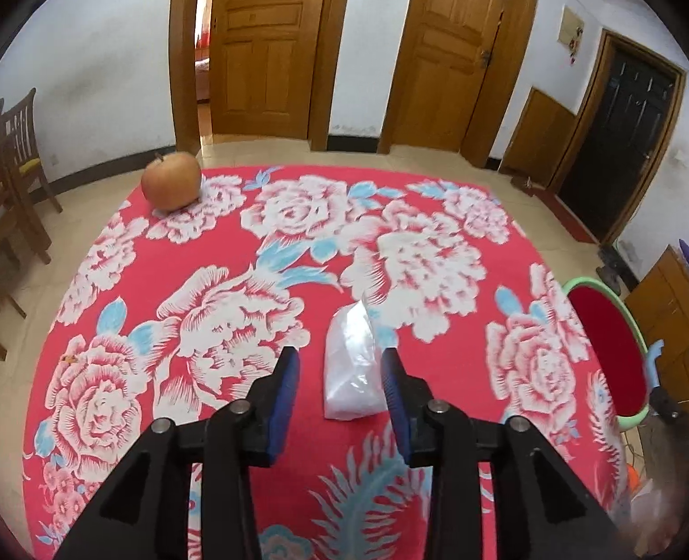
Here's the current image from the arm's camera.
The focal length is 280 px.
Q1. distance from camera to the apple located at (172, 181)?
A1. 22.6 cm

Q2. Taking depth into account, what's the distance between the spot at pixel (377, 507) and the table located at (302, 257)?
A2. 19.7 cm

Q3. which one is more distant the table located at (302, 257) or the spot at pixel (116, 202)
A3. The spot at pixel (116, 202)

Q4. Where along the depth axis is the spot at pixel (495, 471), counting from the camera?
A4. 5.7 cm

